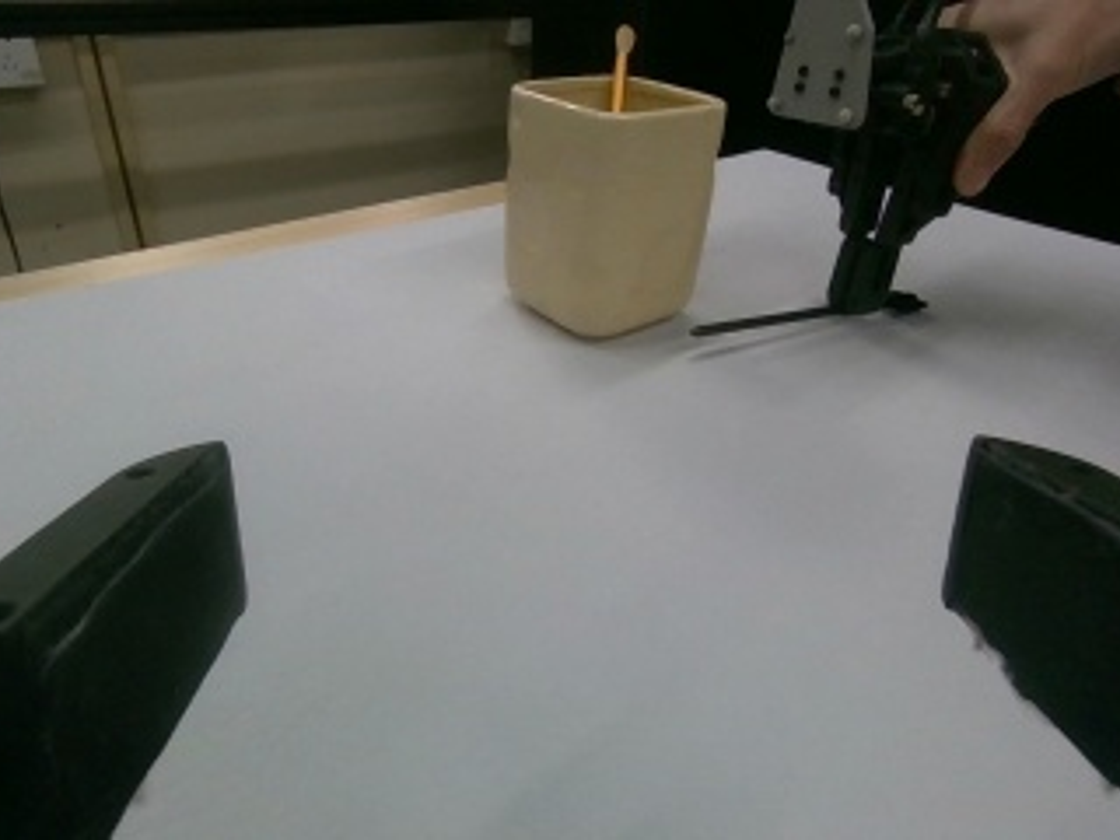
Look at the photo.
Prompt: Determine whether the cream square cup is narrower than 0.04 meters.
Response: Nope.

